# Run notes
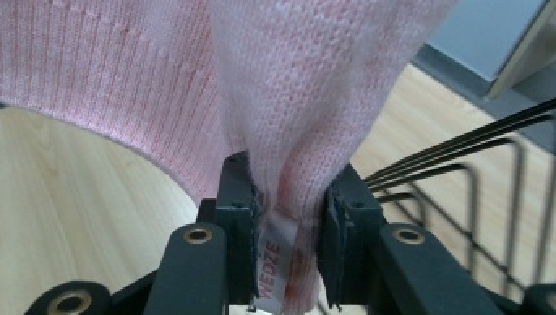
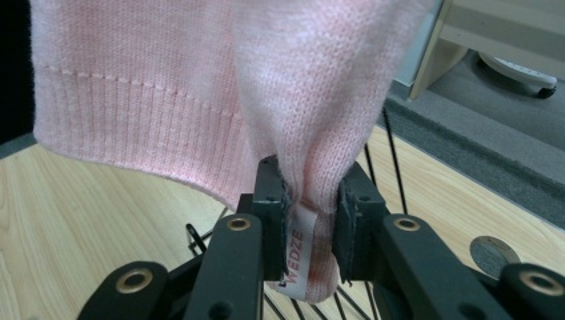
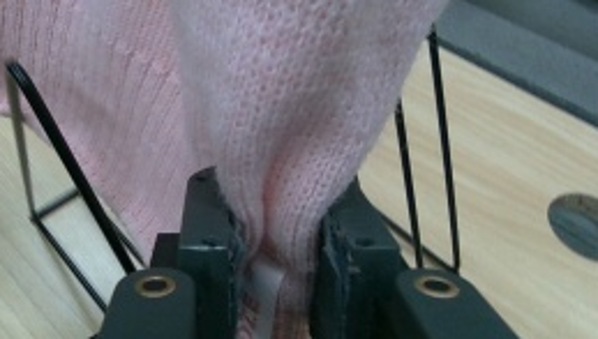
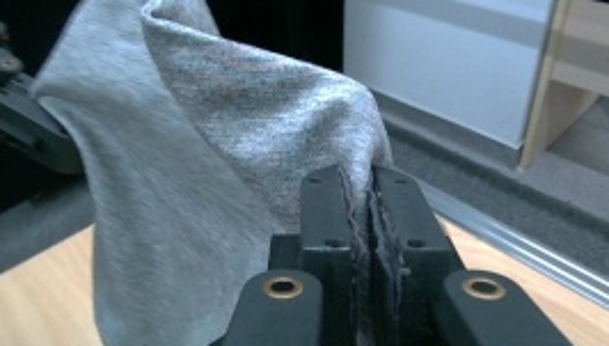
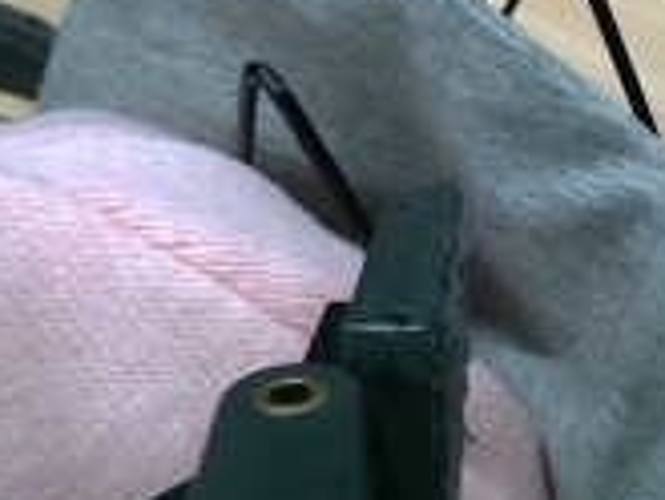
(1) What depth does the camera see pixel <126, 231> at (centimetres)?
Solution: 11 centimetres
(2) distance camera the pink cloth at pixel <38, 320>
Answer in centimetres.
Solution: 11 centimetres
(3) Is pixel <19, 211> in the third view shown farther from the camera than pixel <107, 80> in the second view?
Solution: yes
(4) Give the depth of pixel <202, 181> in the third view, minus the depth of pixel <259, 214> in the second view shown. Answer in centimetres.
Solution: 2 centimetres
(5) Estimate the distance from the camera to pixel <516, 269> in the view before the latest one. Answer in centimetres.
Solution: 54 centimetres
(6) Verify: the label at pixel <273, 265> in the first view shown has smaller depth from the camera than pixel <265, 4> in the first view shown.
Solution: no
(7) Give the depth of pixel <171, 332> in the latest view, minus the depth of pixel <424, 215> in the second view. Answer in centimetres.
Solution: -23 centimetres
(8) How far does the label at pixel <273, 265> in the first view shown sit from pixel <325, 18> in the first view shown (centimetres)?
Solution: 7 centimetres
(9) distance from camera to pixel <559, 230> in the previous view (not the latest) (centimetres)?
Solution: 135 centimetres
